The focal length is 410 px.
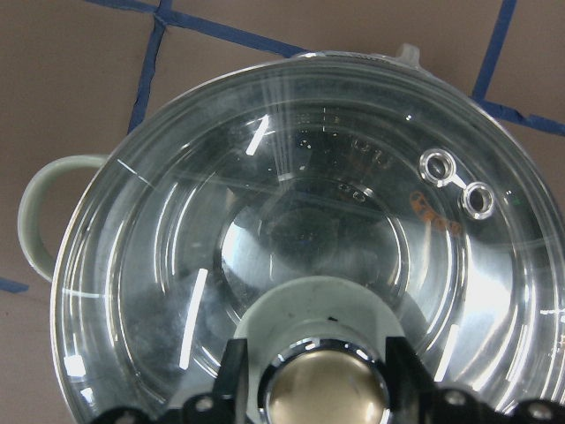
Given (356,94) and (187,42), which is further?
(187,42)

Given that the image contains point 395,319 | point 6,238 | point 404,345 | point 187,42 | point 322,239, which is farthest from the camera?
point 6,238

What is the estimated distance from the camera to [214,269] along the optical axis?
21.9 centimetres

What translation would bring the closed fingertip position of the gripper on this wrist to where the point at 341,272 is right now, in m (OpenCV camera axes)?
(0.019, -0.025, 0.065)

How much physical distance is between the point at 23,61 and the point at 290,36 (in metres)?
0.203

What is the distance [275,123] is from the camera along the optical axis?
0.195 m

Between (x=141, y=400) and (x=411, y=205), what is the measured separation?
0.554ft

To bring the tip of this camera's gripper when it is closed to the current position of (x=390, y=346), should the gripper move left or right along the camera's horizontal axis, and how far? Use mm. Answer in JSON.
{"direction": "right", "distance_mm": 25}

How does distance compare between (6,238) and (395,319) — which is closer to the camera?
(395,319)

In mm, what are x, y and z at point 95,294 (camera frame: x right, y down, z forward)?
(-88, 38, 191)

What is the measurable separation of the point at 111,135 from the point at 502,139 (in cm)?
26.8

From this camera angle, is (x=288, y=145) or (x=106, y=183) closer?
(x=106, y=183)

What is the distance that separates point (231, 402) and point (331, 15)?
275mm

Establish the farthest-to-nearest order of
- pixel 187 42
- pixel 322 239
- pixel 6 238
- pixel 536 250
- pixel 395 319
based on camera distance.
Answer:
pixel 6 238 → pixel 187 42 → pixel 322 239 → pixel 536 250 → pixel 395 319

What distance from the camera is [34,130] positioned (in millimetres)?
318

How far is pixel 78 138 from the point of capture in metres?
0.318

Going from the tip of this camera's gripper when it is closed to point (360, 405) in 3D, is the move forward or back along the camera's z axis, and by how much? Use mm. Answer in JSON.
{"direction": "back", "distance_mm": 26}

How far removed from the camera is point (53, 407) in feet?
1.156

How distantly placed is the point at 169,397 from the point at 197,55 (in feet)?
0.763

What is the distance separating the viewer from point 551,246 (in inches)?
7.20

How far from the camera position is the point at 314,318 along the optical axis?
155mm

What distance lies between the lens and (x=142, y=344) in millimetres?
206

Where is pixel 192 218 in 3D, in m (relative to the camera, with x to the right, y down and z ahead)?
(-0.047, 0.003, 0.211)

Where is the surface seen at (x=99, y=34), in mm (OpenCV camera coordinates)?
(-138, -132, 306)

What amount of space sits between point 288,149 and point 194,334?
10.8 centimetres

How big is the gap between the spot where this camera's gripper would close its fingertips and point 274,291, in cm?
3.1

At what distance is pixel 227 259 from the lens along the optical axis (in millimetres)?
220
